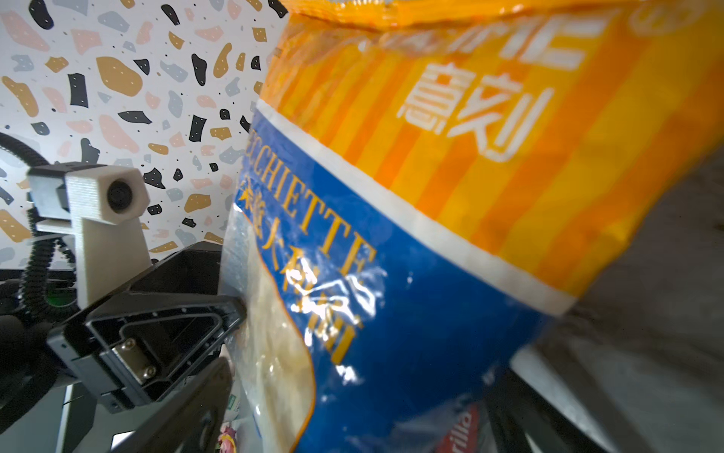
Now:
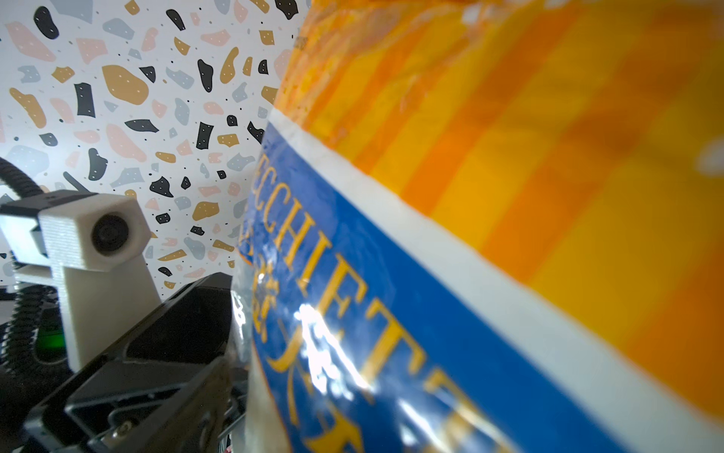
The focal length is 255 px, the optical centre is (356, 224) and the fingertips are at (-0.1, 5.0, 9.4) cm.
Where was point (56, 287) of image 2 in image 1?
[74, 236]
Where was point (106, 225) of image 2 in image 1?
[116, 188]
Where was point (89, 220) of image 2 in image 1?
[106, 181]
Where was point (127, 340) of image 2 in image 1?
[129, 283]
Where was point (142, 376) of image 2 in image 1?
[146, 301]
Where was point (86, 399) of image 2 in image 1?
[102, 316]
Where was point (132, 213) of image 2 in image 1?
[136, 182]
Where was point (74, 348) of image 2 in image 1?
[84, 287]
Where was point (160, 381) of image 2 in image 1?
[162, 304]
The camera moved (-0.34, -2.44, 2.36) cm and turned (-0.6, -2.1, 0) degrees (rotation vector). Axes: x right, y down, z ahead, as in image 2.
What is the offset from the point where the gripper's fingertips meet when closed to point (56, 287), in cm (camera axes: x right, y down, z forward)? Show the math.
Same point in image 1: (74, 236)
Lens distortion: small
Corrected for the turn = (74, 236) rotated by (0.6, 2.1, 0) degrees = (94, 233)
Shift in y = 233 − 287 = -54 px
Pixels from centre = 233 − 224 = 9 px
Depth = (focal length × move down − pixels from centre × move ahead) ÷ shift = (255 × (-2.44) − 9 × 2.36) ÷ (-54) = (-622.2 − 21.24) ÷ (-54) = -643.44 ÷ (-54) = 11.9 cm
Right of the camera ≈ -14.1 cm
Down from the camera ≈ 2.8 cm
Offset = (right, down, depth) − fingertips = (-14.1, 2.8, 11.9) − (-0.1, 5.0, 9.4) = (-14.0, -2.2, 2.5) cm
Would closing now pinch that exact spot? no
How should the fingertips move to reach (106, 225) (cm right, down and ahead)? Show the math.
Same point in image 1: (116, 188)
Lens distortion: small
Corrected for the turn = (116, 188) rotated by (0.6, 2.1, 0) degrees = (133, 186)
Shift in y = 186 − 225 = -39 px
Pixels from centre = 186 − 224 = -38 px
Depth = (focal length × move down − pixels from centre × move ahead) ÷ shift = (255 × (-2.44) − (-38) × 2.36) ÷ (-39) = (-622.2 − (-89.68)) ÷ (-39) = -532.52 ÷ (-39) = 13.7 cm
Right of the camera = (x − centre x) × depth ÷ focal length = (106 − 356) × 13.7 ÷ 255 = -13.4 cm
Down from the camera = (y − centre y) × depth ÷ focal length = (225 − 224) × 13.7 ÷ 255 = 0.1 cm
Offset = (right, down, depth) − fingertips = (-13.4, 0.1, 13.7) − (-0.1, 5.0, 9.4) = (-13.3, -4.9, 4.3) cm
Would closing now pinch that exact spot? no
